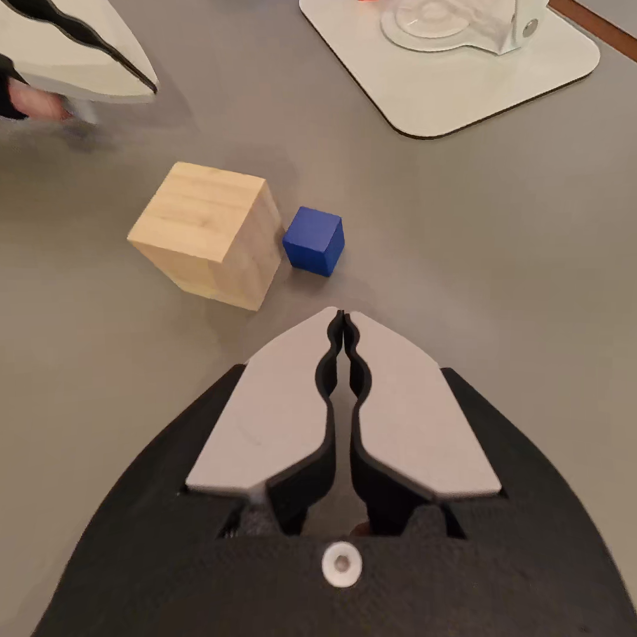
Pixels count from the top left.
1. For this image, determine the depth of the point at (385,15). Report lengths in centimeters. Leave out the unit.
28.3
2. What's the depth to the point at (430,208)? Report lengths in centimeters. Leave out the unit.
20.8
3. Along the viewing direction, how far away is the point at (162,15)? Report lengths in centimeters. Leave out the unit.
34.6
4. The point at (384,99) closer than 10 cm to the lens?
nope
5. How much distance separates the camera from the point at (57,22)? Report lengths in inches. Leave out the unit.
7.2
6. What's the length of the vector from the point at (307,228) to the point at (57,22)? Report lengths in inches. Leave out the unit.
6.2
